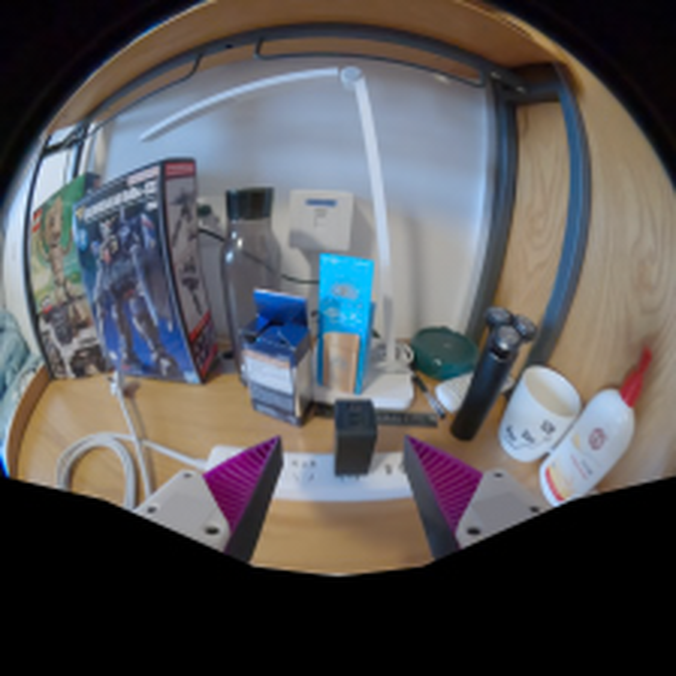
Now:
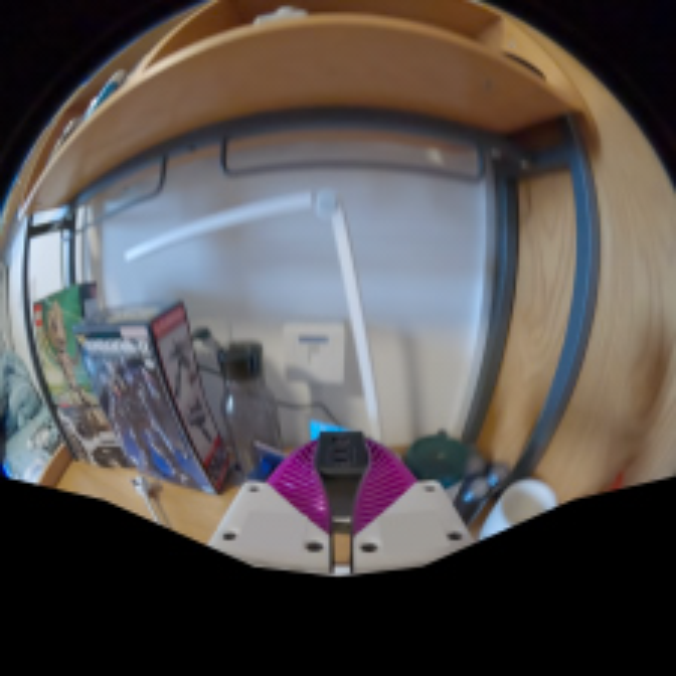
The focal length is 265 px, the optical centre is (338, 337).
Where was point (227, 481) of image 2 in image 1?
[214, 369]
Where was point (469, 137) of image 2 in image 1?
[472, 58]
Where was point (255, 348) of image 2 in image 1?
[266, 189]
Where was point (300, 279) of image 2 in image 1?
[309, 155]
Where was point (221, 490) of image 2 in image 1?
[206, 378]
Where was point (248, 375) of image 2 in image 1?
[257, 214]
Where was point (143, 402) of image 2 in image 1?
[133, 261]
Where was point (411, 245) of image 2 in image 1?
[418, 138]
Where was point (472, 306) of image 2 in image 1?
[475, 201]
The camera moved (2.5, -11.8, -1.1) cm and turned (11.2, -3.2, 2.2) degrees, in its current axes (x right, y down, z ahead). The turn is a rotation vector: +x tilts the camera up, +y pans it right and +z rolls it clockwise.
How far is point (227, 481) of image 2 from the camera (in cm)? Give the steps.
Match in image 1: (214, 369)
Lens distortion: too large to triangulate
Estimated depth: about 37.6 cm
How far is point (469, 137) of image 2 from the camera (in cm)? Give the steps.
Match in image 1: (472, 58)
Lens distortion: too large to triangulate
Estimated depth: about 19.9 cm
